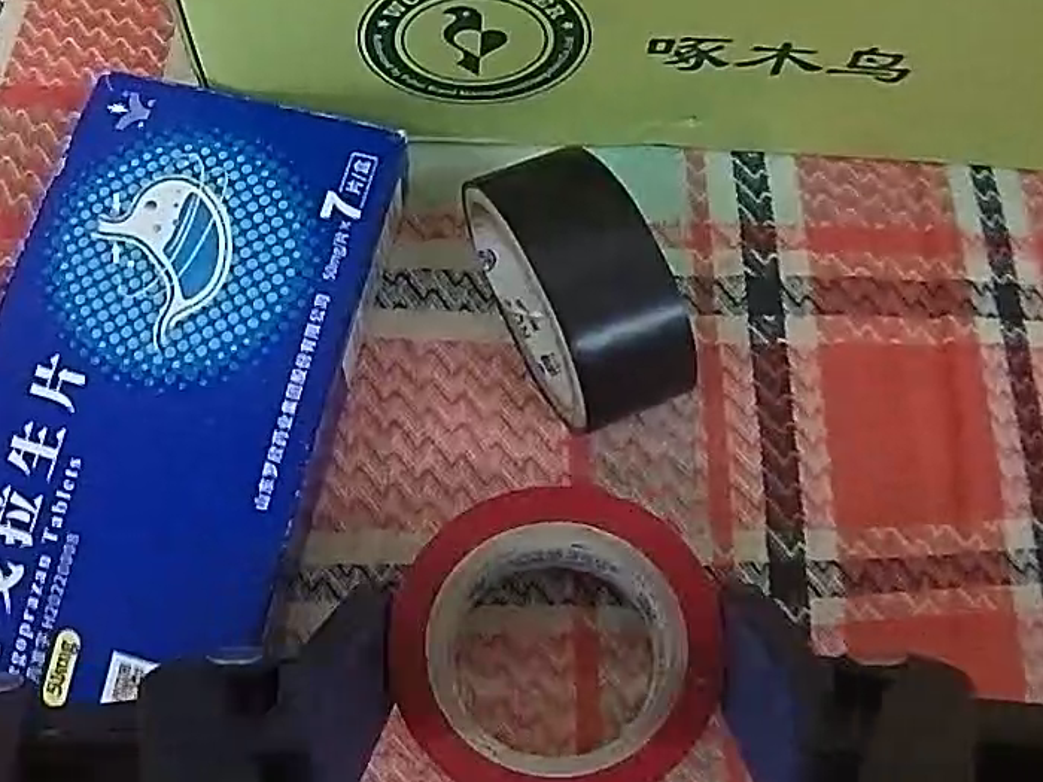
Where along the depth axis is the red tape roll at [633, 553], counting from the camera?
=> 14.3 cm
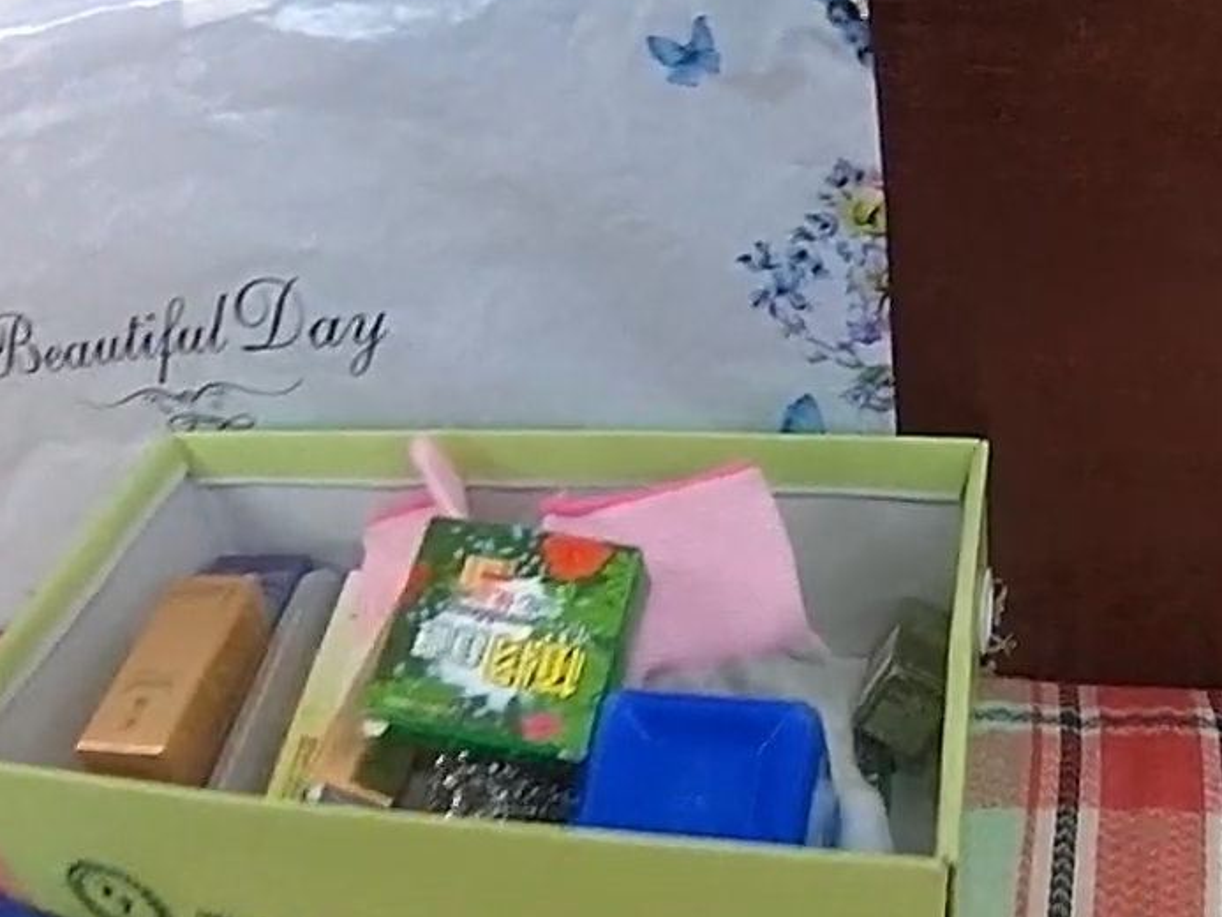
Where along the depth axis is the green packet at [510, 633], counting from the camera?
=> 33.2 cm
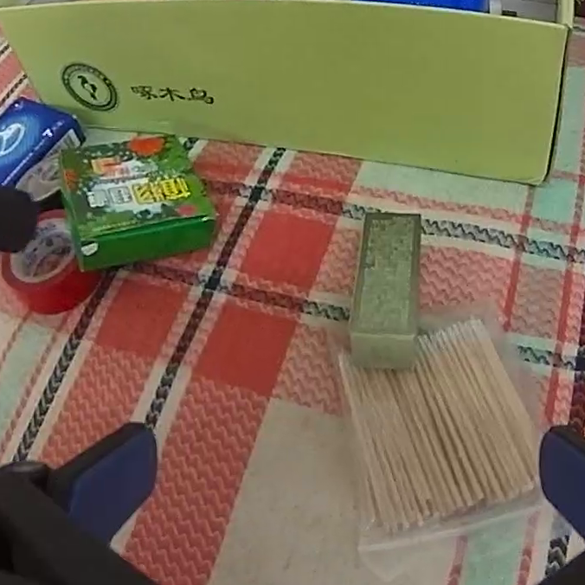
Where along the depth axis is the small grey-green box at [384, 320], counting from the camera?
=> 22.2 cm
